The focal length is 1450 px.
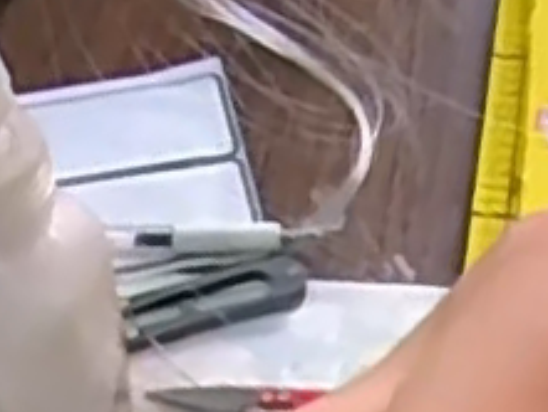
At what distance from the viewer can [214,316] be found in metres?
0.48

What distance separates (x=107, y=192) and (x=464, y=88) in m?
0.14

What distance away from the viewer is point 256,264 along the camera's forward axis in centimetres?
49.5

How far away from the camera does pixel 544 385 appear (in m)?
0.14

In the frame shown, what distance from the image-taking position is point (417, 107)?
0.55 metres

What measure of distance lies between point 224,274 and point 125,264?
3.5 cm

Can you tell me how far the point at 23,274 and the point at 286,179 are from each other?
0.17 m

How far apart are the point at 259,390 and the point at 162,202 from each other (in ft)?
0.31

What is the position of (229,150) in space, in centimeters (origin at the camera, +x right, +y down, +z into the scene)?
(-1.7, -2.1, 55.4)

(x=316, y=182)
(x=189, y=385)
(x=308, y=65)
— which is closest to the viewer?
(x=189, y=385)

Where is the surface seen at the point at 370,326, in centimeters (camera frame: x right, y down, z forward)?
(3.2, 4.0, 48.3)

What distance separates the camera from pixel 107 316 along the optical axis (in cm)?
42.3

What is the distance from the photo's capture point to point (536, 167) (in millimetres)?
499

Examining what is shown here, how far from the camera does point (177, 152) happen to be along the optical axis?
573 mm

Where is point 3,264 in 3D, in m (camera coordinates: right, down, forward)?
(-0.070, 0.015, 0.376)

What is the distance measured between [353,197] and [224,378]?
0.321ft

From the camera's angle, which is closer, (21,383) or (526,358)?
(526,358)

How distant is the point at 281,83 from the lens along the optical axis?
581 millimetres

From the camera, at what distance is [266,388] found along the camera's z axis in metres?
0.46

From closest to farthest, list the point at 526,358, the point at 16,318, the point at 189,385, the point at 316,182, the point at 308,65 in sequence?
the point at 526,358, the point at 16,318, the point at 189,385, the point at 316,182, the point at 308,65

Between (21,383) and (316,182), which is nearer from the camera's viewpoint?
(21,383)

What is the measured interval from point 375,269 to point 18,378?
0.494 ft

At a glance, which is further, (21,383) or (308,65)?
(308,65)
